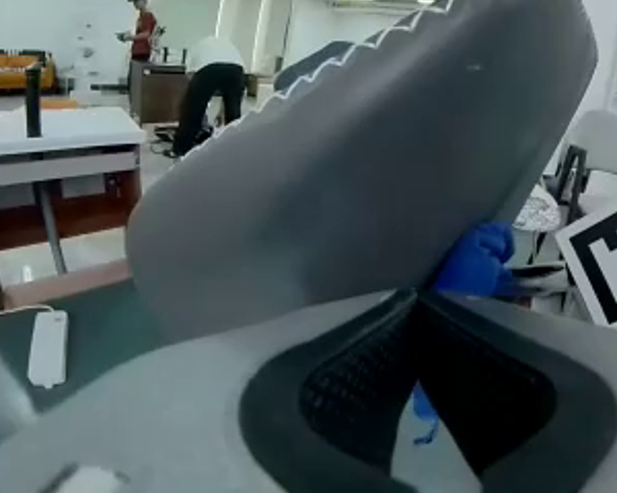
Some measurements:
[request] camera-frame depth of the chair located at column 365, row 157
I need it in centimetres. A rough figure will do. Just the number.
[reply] 10
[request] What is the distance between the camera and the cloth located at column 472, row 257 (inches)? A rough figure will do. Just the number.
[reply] 8
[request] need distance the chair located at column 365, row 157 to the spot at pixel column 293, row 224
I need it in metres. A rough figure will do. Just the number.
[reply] 0.04
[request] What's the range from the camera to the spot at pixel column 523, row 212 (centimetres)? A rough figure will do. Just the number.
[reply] 63
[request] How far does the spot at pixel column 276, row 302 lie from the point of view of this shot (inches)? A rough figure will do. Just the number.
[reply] 5
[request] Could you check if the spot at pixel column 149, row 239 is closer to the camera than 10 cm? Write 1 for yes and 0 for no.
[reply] 0
